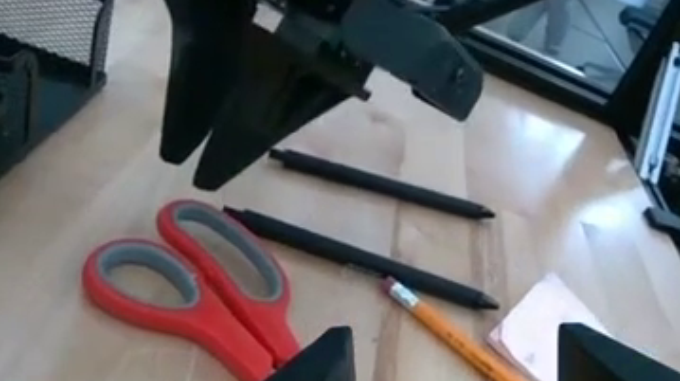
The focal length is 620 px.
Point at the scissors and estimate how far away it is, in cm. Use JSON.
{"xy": [232, 319], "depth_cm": 23.3}
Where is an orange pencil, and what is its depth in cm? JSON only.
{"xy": [506, 376], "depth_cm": 27.3}
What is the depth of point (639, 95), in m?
0.636
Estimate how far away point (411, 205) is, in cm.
36.8
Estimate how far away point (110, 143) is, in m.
0.301
